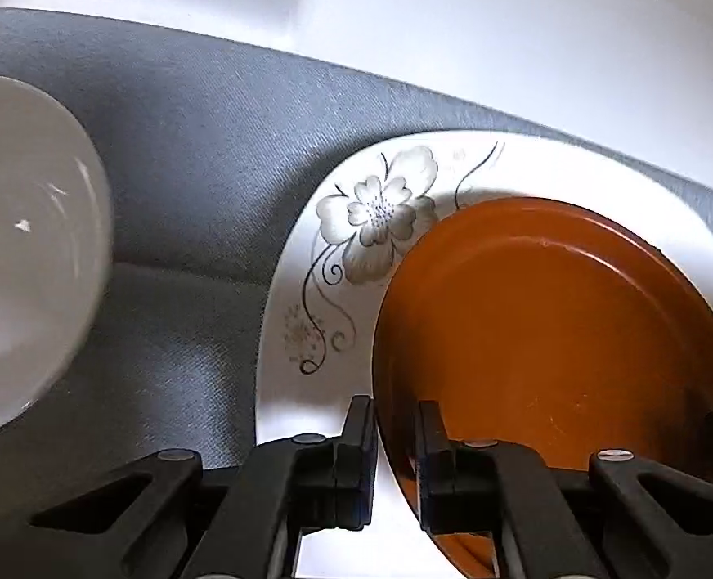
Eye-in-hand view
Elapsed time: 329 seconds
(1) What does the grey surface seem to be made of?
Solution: It seems to be made of woven fabric.
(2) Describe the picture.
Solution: A black gripper is over a brown dish resting on a white plate with a floral design, with a pale rounded dish to the left on grey cloth.
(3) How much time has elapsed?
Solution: 329 seconds have elapsed.
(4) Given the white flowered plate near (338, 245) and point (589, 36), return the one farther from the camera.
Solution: Point (589, 36).
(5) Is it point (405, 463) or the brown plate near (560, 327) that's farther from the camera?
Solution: The brown plate near (560, 327).
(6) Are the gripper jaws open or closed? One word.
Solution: Open
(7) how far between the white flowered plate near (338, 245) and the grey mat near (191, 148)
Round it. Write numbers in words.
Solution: Three inches.
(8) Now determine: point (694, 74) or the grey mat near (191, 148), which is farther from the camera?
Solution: Point (694, 74).
